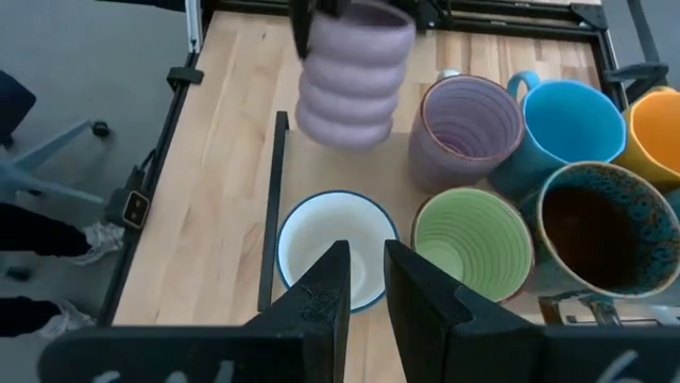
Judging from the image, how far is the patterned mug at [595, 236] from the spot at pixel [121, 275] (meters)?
Estimated: 0.541 m.
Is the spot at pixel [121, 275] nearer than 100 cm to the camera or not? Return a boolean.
true
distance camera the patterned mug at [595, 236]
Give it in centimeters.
Depth: 28.7 cm.
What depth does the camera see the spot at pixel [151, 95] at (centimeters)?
Close to 146.0 cm.
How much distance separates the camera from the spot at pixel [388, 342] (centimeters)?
About 44.5 cm.
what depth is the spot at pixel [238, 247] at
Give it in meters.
That's 0.486 m.
